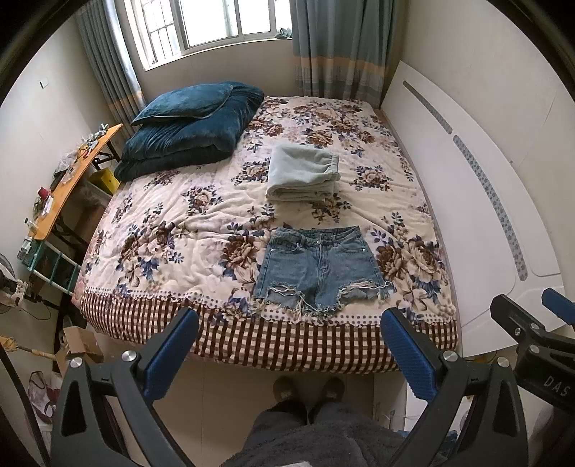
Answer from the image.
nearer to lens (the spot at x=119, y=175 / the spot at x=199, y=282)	The spot at x=199, y=282
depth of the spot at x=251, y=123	50.4 inches
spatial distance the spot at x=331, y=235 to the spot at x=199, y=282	21.1 inches
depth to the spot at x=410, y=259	30.9 inches
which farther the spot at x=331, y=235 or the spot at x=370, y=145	The spot at x=370, y=145
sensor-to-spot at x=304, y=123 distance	49.4 inches
